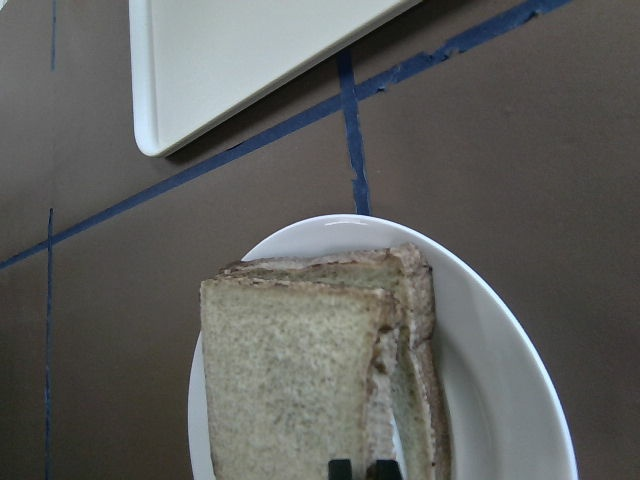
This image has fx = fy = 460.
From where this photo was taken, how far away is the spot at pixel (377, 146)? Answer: About 24.5 centimetres
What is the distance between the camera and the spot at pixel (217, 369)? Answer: About 21.2 centimetres
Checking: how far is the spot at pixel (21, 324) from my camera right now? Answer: About 53.1 centimetres
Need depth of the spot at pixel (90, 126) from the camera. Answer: About 46.2 centimetres
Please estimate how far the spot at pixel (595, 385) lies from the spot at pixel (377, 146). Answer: About 14.6 centimetres
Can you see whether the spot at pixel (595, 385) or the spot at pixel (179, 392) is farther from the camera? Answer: The spot at pixel (179, 392)
